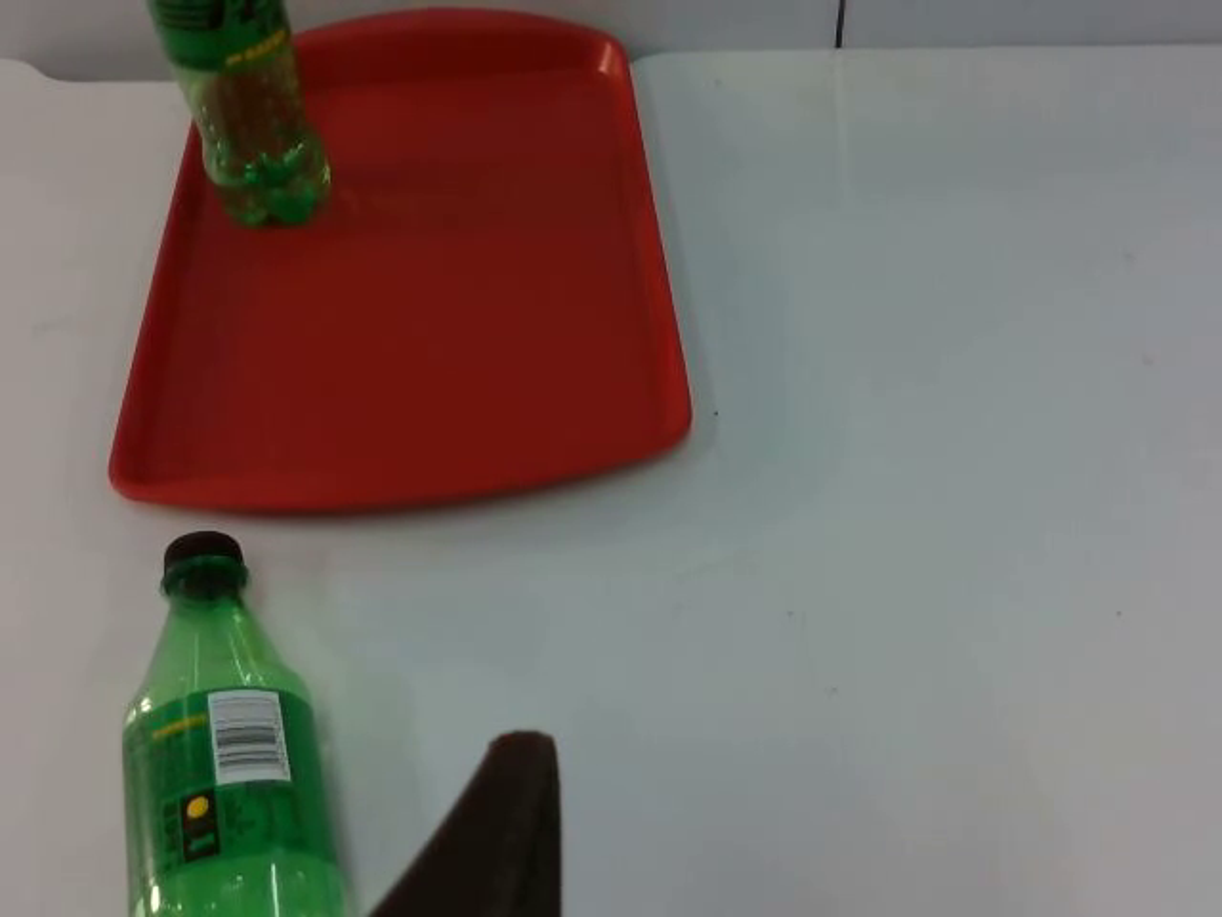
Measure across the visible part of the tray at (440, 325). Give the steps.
True span ≈ 26.1 cm
Edge pixels: (148, 300), (657, 222)
Span in the image = √((657 − 148)² + (300 − 222)²) = 515 px
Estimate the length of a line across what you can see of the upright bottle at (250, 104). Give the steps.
True span ≈ 5.4 cm
Edge pixels: (195, 120), (300, 91)
Span in the image = √((300 − 195)² + (120 − 91)²) = 109 px
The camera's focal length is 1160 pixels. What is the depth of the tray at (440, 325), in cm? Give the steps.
Distance = focal length × true span / span in the image = 1160 × 26.1 / 515 = 58.8 cm
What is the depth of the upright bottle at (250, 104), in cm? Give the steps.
Distance = focal length × true span / span in the image = 1160 × 5.4 / 109 = 57.5 cm
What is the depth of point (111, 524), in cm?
50.9
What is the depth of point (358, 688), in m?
0.45
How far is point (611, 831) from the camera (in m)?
0.41
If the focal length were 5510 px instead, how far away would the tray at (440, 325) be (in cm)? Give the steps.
Distance = focal length × true span / span in the image = 5510 × 26.1 / 515 = 279.2 cm
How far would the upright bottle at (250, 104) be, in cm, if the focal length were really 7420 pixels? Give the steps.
Distance = focal length × true span / span in the image = 7420 × 5.4 / 109 = 367.6 cm
